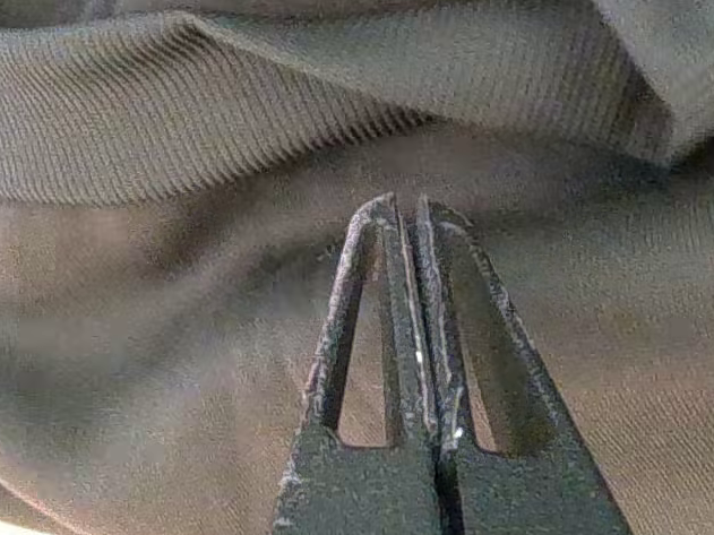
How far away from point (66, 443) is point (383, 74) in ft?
0.381

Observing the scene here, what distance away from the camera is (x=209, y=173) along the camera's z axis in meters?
0.153

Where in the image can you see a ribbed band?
(164, 115)

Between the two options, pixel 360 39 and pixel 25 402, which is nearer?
pixel 360 39

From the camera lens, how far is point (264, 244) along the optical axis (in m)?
0.159

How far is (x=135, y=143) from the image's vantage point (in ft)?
0.501

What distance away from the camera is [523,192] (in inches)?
5.30

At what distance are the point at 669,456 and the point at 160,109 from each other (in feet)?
0.380

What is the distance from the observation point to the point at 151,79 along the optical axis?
146 mm

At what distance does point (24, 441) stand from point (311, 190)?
0.312ft

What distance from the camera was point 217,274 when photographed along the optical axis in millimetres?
164

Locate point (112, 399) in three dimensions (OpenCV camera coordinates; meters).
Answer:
(-0.057, 0.031, 0.172)

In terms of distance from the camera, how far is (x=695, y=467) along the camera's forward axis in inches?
4.88

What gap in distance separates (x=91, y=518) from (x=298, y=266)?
7.7 centimetres

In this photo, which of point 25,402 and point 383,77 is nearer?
point 383,77

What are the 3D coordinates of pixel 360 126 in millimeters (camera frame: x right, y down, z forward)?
(1, -28, 142)

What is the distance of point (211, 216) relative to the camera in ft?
0.529
